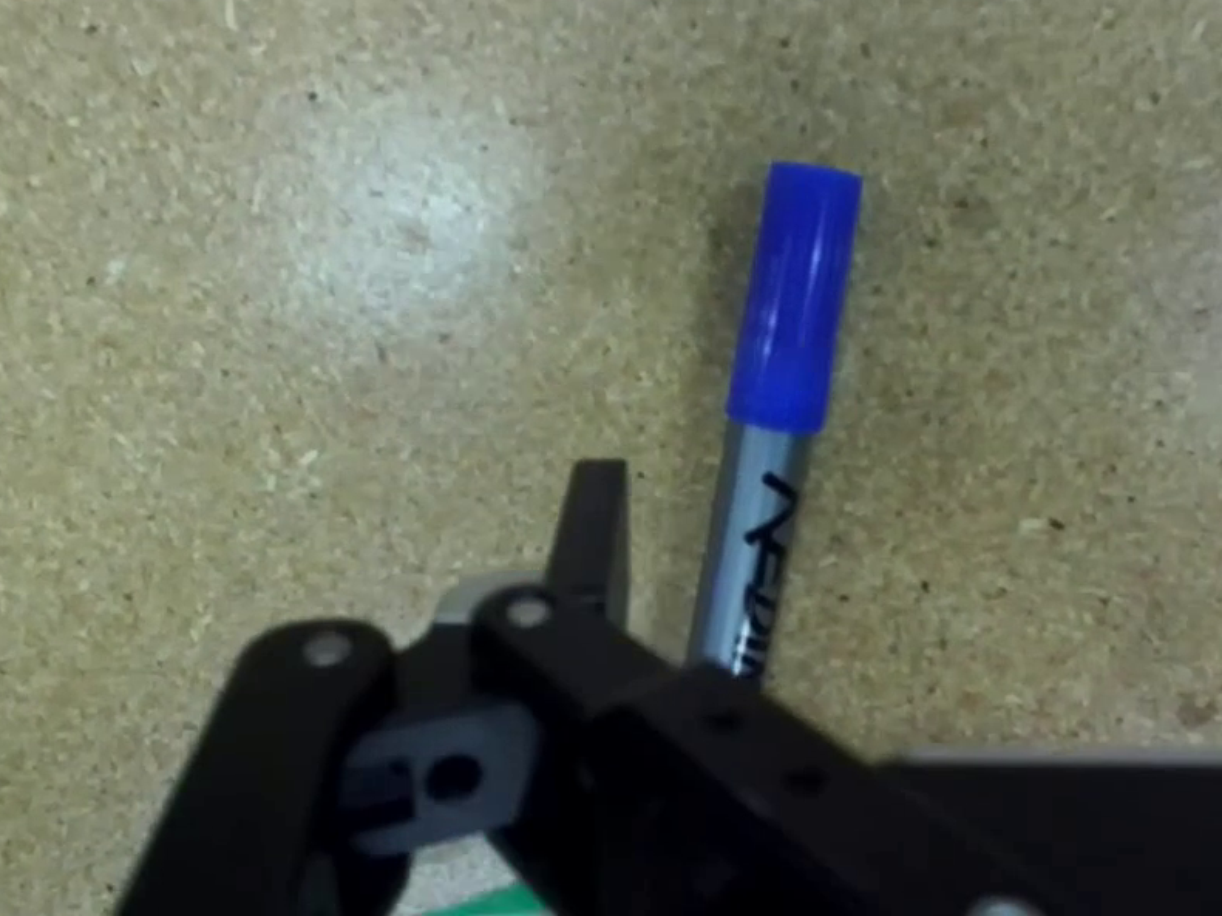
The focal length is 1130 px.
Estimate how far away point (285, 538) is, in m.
0.215
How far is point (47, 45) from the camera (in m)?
0.203
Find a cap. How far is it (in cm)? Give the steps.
Pixel: (782, 373)
Opposite edges: (773, 428), (818, 168)
Apparent span = √((818 − 773)² + (428 − 168)²) = 264 px
Real span ≈ 4.6 cm
Distance = focal length × real span / apparent span = 1130 × 4.6 / 264 = 19.7 cm
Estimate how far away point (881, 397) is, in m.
0.217
